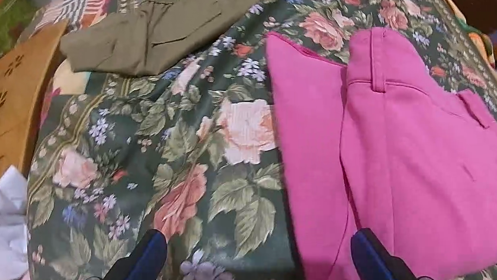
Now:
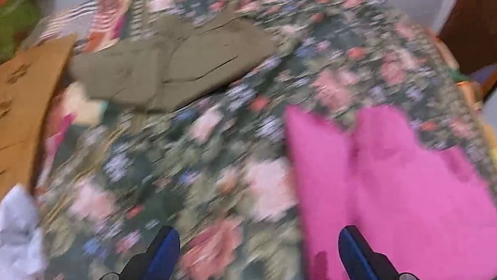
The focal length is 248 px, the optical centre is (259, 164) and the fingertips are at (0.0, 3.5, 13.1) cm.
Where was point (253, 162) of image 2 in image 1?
[228, 102]
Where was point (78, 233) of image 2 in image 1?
[57, 200]
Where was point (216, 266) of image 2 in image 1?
[180, 221]
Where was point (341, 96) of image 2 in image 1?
[333, 35]
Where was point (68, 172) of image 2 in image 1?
[52, 143]
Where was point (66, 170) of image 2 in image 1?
[50, 141]
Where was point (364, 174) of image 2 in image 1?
[362, 109]
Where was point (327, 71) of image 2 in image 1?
[317, 12]
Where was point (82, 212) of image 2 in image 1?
[64, 180]
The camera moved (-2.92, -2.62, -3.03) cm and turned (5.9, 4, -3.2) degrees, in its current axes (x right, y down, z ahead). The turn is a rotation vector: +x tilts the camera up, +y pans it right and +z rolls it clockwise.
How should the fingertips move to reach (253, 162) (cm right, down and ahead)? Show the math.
In image 1: (228, 102)
Lens distortion: small
Corrected for the turn = (228, 102) rotated by (-5.9, -4, 3.2) degrees = (214, 126)
Parallax in x = 214 - 253 = -39 px
Pixels from centre = 214 - 259 = -45 px
Depth = (focal length * move right - pixels from centre * move ahead) / parallax = (248 * (-2.92) - (-45) * (-3.03)) / (-39) = (-724.16 - 136.35) / (-39) = -860.51 / (-39) = 22.1 cm
Right of the camera = (x - centre x) * depth / focal length = (253 - 259) * 22.1 / 248 = -0.5 cm
Down from the camera = (y - centre y) * depth / focal length = (162 - 164) * 22.1 / 248 = -0.2 cm
From the fingertips = (right, down, depth) - fingertips = (-0.5, -0.2, 22.1) - (0.0, 3.5, 13.1) = (-0.5, -3.7, 9.0) cm
Is that point where the fingertips would close? no
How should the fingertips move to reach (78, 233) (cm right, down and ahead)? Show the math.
In image 1: (57, 200)
Lens distortion: too large to triangulate
Depth ~ 19.0 cm
Right of the camera ~ -18.0 cm
Down from the camera ~ 6.9 cm
From the fingertips = (right, down, depth) - fingertips = (-18.0, 6.9, 19.0) - (0.0, 3.5, 13.1) = (-18.0, 3.4, 5.9) cm
Is that point where the fingertips would close? no
